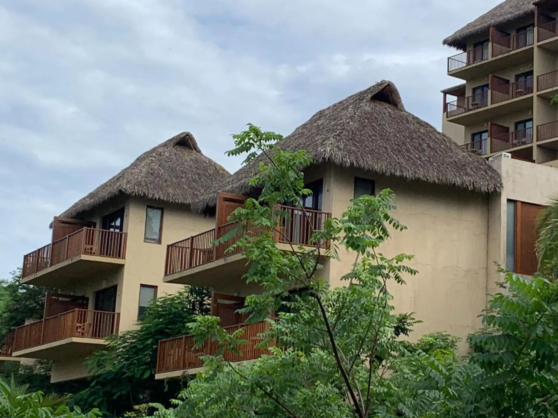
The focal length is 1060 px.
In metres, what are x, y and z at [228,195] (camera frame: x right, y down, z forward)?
(-1.21, -0.31, 25.58)

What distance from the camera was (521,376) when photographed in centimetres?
915

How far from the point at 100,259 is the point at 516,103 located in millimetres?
24005

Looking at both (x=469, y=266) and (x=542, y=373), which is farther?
(x=469, y=266)

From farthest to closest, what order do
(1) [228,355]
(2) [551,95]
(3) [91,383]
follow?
1. (2) [551,95]
2. (3) [91,383]
3. (1) [228,355]

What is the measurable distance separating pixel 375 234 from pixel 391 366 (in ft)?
6.92

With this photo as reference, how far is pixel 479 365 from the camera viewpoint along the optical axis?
31.7 ft

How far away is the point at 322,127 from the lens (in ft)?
87.7

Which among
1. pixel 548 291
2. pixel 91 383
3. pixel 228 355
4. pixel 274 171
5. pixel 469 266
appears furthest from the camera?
pixel 91 383

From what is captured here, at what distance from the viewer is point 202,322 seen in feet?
40.9

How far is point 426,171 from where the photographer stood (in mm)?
25682

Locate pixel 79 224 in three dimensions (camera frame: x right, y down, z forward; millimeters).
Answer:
(-6763, 509, 36097)

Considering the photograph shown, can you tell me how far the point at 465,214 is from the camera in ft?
87.5

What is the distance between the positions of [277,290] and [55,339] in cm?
2152

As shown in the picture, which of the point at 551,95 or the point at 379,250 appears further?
the point at 551,95

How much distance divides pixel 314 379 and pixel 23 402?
4.79 metres

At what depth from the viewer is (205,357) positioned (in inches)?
512

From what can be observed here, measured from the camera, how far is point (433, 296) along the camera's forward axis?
2554cm

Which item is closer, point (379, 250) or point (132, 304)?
point (379, 250)

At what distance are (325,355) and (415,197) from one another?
13931 millimetres

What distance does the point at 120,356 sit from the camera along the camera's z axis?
3049cm

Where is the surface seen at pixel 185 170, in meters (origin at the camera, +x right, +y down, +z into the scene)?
(-3.06, -1.26, 34.90)

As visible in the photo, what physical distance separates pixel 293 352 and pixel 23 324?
99.9ft
